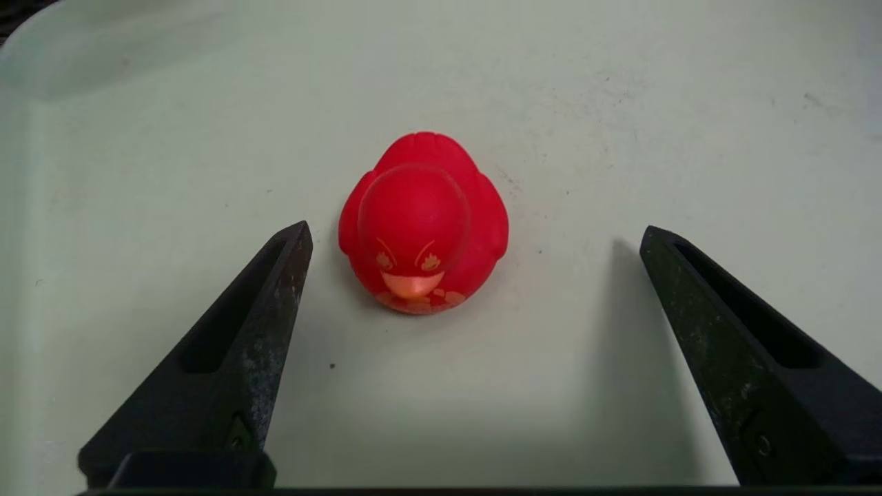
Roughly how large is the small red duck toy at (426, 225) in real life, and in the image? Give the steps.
True span: about 4.4 cm
Edges: (369, 290), (477, 169)
Apparent span = sqrt((477 - 369)^2 + (290 - 169)^2) = 162 px
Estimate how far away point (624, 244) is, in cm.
13.5
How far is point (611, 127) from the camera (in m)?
0.154
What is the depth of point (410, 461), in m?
0.111
